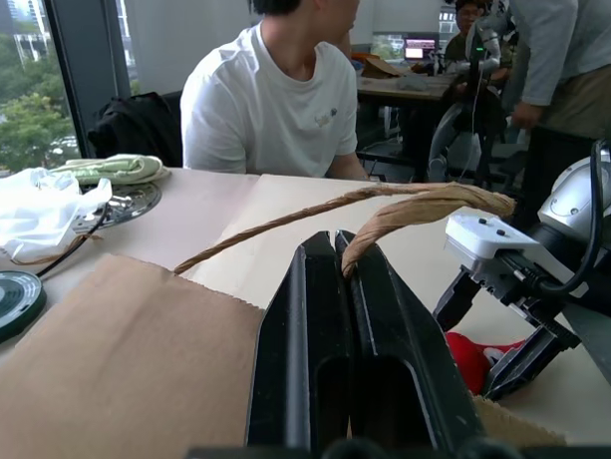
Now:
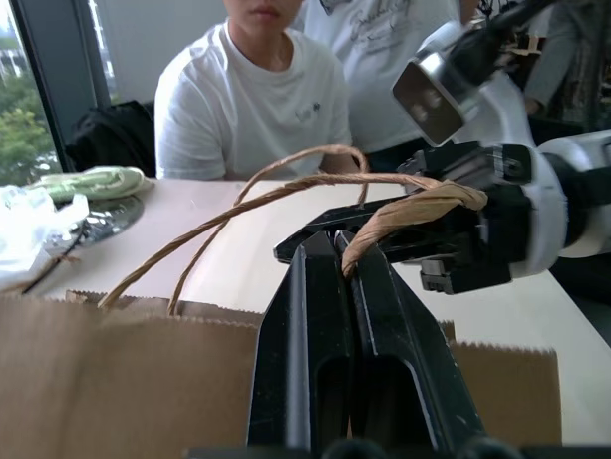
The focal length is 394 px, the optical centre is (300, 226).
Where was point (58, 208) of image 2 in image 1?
[82, 190]
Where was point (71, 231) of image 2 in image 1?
[94, 213]
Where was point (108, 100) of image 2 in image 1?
[128, 89]
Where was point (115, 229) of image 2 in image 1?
[134, 213]
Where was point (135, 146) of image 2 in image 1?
[153, 135]
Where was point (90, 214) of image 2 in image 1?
[112, 197]
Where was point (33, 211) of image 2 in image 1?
[60, 192]
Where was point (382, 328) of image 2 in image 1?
on the gripper
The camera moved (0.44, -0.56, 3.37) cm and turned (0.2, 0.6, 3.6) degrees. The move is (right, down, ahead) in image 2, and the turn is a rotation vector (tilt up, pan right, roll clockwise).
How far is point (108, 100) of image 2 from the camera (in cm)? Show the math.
In image 1: (128, 89)
Lens distortion: small
With the camera's turn undone = (128, 89) rotated by (-0.2, -0.6, -3.6) degrees = (115, 101)
Shift in x = 115 - 108 = 7 px, too small to triangulate
Depth by eye: about 94.6 cm
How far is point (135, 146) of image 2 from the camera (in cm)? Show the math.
In image 1: (153, 135)
Lens distortion: small
With the camera's turn undone = (153, 135) rotated by (-0.2, -0.6, -3.6) degrees = (143, 146)
Shift in x = 143 - 135 = 8 px, too small to triangulate
Depth by eye: about 86.4 cm
